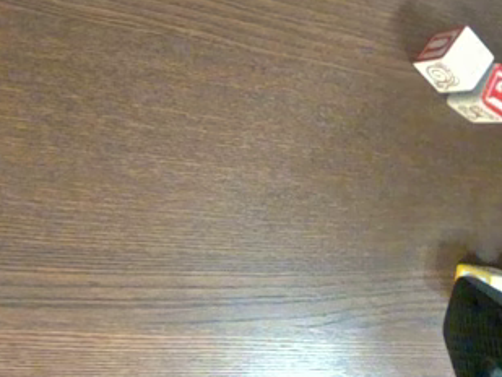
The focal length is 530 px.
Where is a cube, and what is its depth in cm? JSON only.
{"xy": [455, 57], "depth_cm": 33.7}
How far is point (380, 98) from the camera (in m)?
0.355
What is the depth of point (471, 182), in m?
0.377
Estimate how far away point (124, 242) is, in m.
0.305
